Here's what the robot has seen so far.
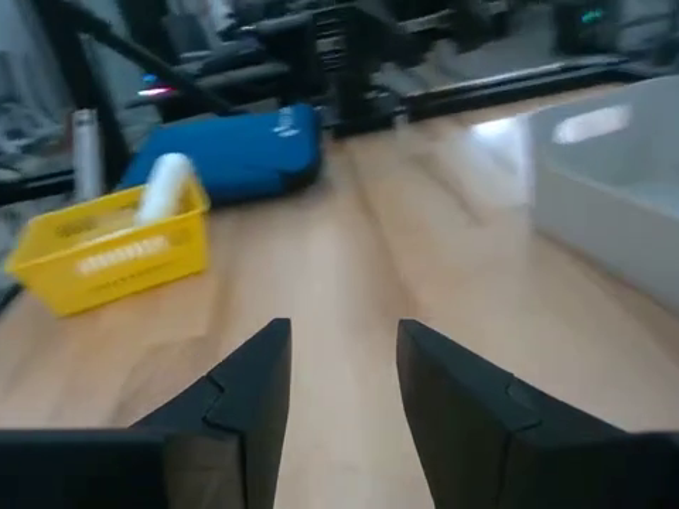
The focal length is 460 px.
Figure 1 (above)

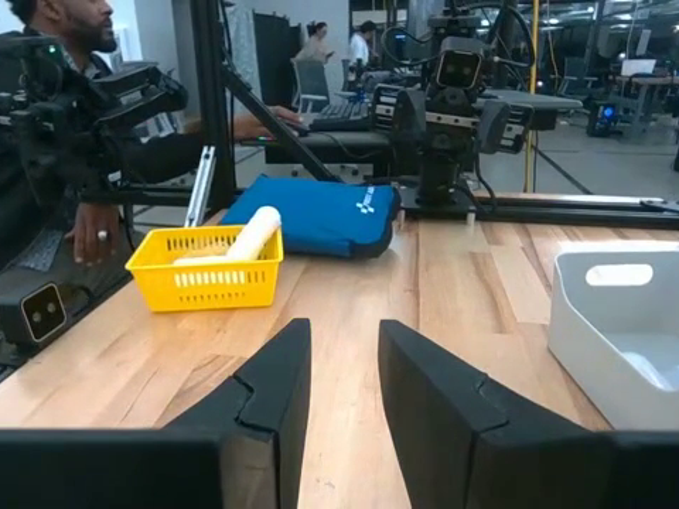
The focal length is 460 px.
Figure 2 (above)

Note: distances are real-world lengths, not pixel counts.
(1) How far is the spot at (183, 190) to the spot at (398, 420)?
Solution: Approx. 81.5 centimetres
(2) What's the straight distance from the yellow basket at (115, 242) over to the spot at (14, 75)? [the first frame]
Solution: Approx. 387.5 centimetres
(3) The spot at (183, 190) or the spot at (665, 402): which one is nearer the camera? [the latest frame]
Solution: The spot at (665, 402)
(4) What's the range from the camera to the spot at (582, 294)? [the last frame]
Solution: Approx. 43.3 centimetres
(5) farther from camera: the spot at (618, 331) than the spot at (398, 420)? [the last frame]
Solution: Yes
